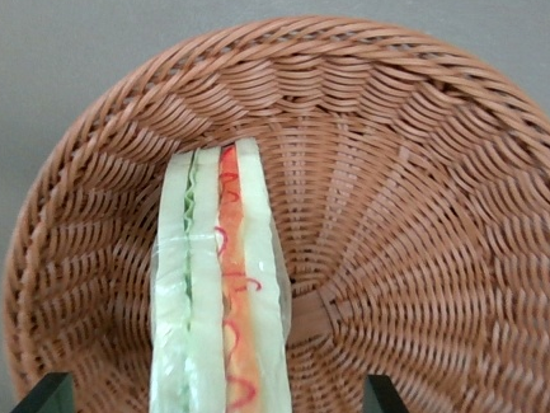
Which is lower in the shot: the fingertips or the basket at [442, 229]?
the fingertips
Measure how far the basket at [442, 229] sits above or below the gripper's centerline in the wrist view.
3.1 cm up
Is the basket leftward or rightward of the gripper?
right
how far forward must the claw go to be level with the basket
11.3 cm
